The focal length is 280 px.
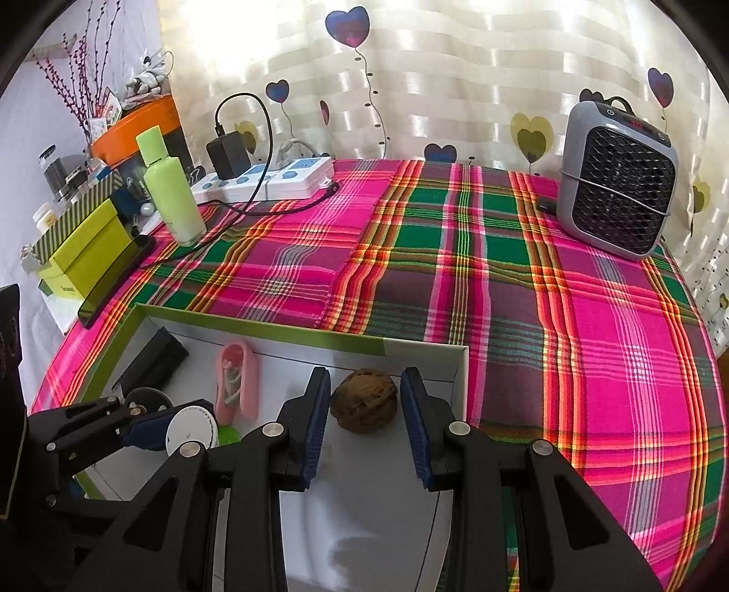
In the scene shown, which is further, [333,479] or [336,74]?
[336,74]

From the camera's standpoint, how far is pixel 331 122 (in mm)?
363

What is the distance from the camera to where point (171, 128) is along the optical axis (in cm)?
35.3

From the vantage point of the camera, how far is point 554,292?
0.549 feet

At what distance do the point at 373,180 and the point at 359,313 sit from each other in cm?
20.6

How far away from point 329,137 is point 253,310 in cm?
32.8

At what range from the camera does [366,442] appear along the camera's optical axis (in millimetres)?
126

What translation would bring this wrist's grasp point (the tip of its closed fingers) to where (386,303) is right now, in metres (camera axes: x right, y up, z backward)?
(0.014, 0.038, -0.053)

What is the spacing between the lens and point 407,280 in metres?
0.193

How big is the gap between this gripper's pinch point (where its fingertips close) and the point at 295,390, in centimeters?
4.4

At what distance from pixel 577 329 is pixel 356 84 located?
0.393 metres

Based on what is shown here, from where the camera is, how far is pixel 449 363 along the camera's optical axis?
0.125m

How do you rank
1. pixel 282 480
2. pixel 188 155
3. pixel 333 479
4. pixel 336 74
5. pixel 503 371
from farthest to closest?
1. pixel 188 155
2. pixel 336 74
3. pixel 503 371
4. pixel 333 479
5. pixel 282 480

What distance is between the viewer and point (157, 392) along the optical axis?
13.2 centimetres

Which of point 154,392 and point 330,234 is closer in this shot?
point 154,392

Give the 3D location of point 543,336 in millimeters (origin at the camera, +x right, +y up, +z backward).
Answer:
(113, -19, -148)

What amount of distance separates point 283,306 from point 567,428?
0.198 meters

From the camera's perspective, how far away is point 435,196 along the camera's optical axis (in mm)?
271

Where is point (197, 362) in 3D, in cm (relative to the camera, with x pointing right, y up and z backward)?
(-11.7, -4.1, -17.1)

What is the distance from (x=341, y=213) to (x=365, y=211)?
2.5cm

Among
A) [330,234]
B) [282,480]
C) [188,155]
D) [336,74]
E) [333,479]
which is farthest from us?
[188,155]

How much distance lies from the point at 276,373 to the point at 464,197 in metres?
0.245

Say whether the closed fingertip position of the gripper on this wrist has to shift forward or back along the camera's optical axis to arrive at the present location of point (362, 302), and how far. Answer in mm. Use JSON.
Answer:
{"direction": "forward", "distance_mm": 57}

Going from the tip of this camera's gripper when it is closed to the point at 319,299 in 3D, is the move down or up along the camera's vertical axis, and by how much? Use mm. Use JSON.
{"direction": "up", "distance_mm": 41}

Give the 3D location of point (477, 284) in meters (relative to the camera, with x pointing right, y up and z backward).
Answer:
(0.080, 0.015, -0.183)

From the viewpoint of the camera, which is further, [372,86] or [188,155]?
[188,155]

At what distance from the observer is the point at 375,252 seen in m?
0.218
